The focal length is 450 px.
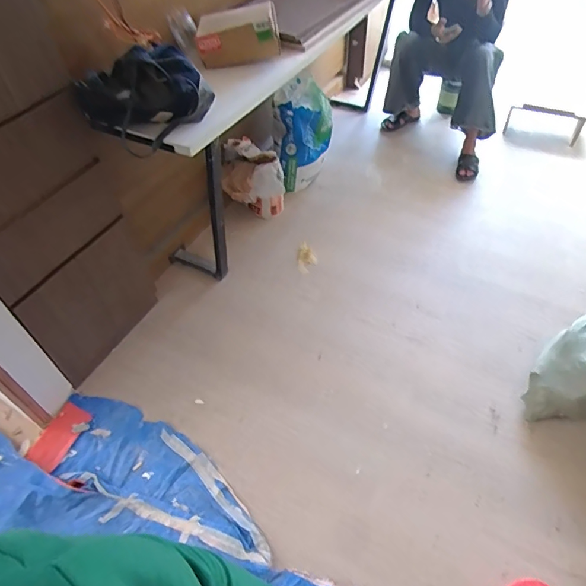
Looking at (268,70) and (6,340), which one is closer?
(6,340)

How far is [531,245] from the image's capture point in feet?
6.471

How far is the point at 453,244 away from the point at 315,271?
0.627m

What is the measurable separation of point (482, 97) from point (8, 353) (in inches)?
89.52

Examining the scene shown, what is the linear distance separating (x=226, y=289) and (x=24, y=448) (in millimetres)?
937

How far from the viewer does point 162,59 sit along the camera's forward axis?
47.46 inches

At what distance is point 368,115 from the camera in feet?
8.855

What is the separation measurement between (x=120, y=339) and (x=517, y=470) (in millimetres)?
1540

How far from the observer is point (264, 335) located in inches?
70.65

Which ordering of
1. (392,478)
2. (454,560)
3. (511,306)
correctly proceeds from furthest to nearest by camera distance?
(511,306), (392,478), (454,560)

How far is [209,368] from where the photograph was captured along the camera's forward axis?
170.1cm

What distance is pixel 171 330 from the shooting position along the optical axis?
1.809 m

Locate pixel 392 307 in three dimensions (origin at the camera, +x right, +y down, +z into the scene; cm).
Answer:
(40.7, 6.0, 183.5)

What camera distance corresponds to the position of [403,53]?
7.764 feet

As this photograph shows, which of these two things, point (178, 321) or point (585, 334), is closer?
point (585, 334)

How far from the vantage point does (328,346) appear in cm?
173.7

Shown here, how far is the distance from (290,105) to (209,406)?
1.318 meters

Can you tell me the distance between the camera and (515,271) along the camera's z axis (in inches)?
74.30

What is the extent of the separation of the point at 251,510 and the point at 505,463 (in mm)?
824

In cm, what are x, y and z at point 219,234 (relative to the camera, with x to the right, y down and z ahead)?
(-29.1, -23.2, 177.8)

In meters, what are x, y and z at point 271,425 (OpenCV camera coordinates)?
(-0.072, 0.452, 1.526)

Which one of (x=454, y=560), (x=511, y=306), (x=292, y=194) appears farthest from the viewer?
(x=292, y=194)

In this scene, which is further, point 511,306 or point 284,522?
point 511,306
